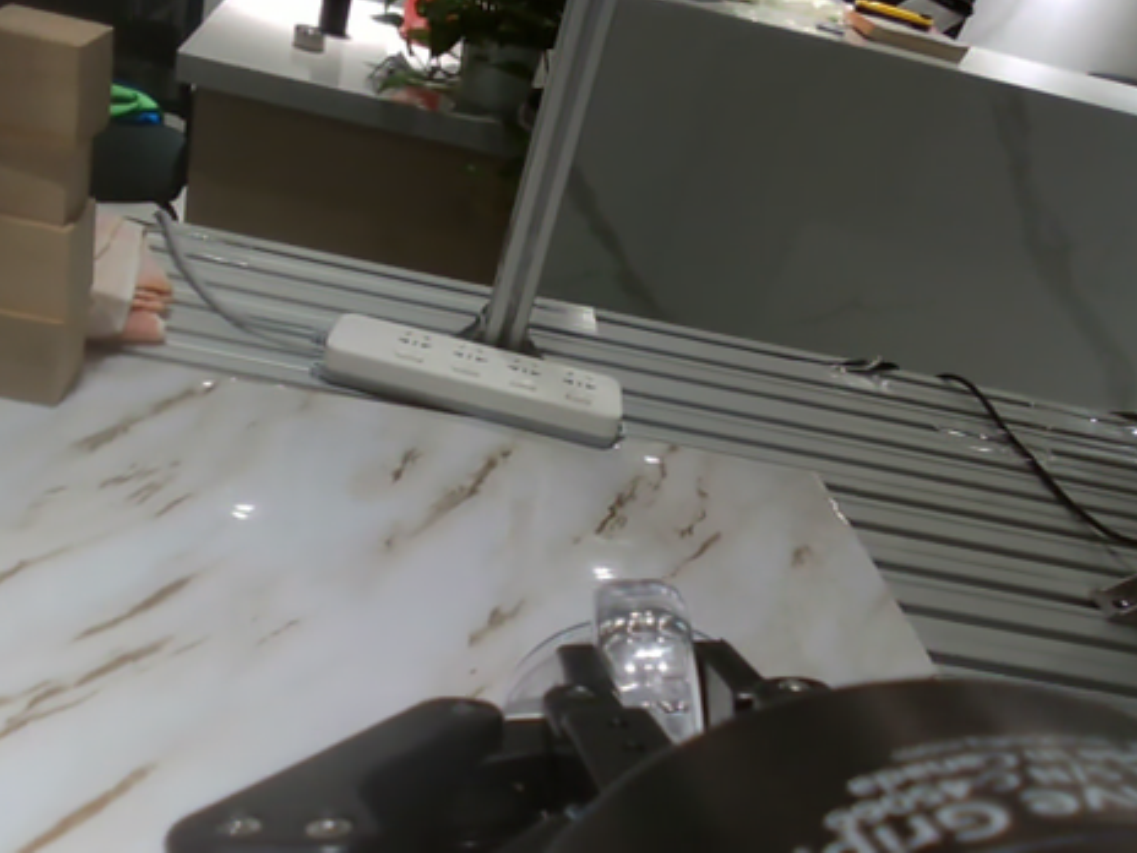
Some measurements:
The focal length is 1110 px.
(1) Please tell me how long the white power strip at pixel (437, 371) is. Tell me briefly.
Solution: Roughly 0.22 meters at its longest.
(2) Could you estimate how far the white power strip at pixel (437, 371) is from the camera? Answer in a sentence.
Solution: I'd say 0.80 meters.
